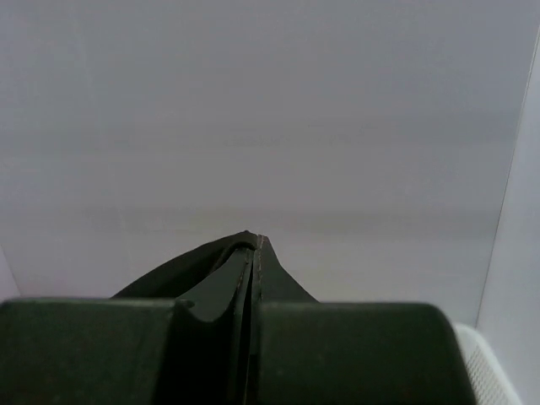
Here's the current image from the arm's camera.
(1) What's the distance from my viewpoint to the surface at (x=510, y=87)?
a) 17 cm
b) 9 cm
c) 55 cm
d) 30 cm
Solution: c
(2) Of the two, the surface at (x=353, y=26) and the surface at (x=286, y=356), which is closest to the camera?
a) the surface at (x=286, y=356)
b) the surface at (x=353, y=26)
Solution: a
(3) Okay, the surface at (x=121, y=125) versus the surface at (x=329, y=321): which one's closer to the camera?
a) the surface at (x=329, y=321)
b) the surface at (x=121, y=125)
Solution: a
